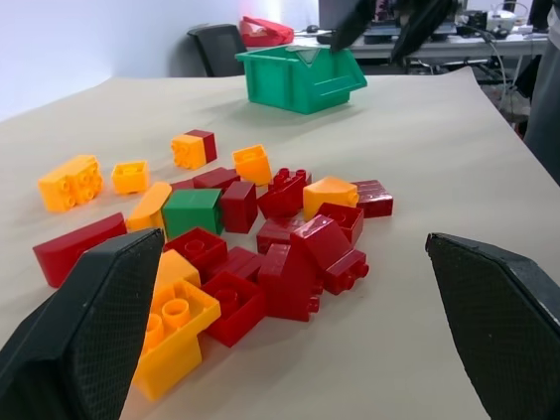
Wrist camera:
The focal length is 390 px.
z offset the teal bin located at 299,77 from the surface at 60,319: 48cm
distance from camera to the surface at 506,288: 7cm
